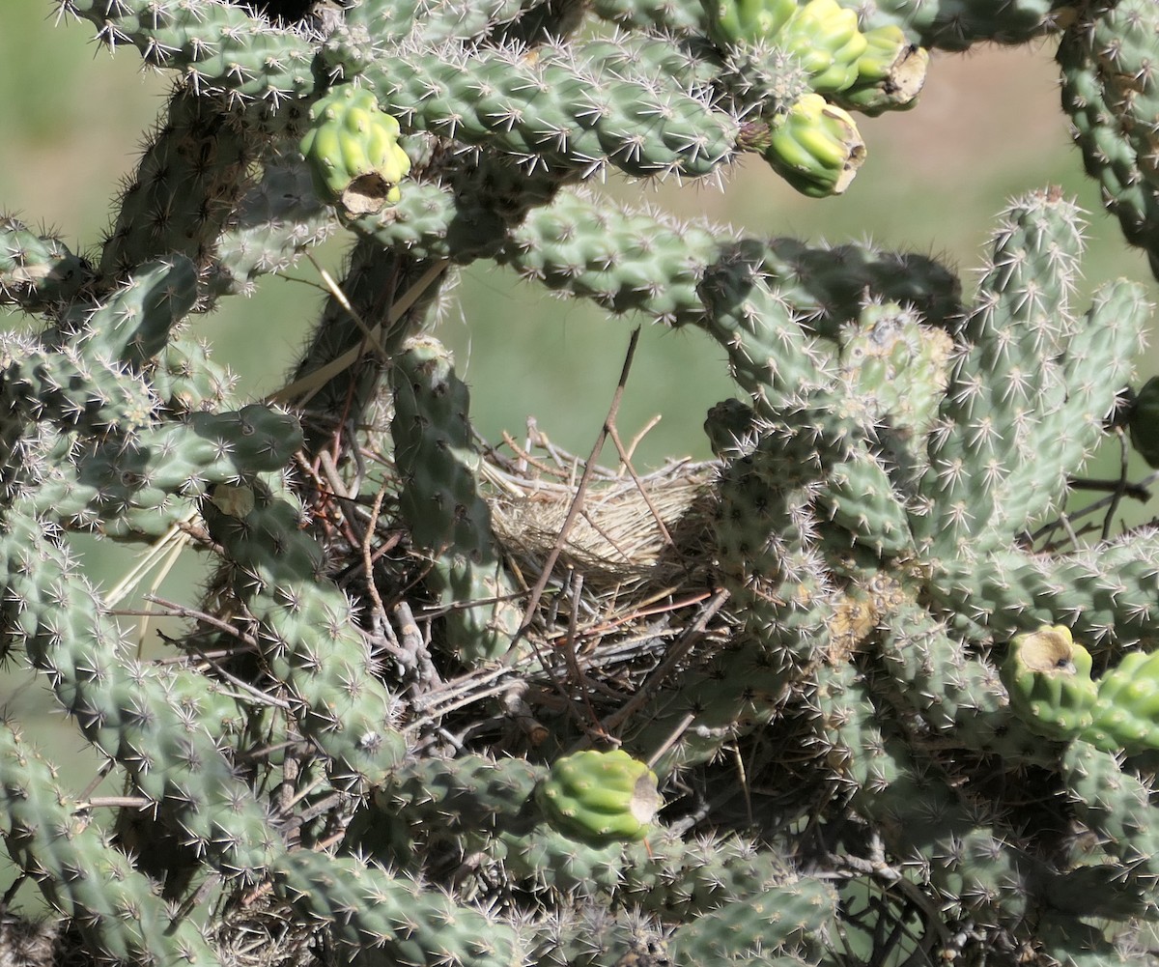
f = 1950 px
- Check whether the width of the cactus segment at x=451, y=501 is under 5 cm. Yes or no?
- yes
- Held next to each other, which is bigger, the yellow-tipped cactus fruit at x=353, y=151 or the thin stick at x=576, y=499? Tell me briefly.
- The thin stick.
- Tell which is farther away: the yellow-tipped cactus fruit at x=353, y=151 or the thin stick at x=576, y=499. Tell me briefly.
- I think the thin stick.
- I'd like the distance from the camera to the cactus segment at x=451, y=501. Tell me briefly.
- I'd say 57.1 cm.
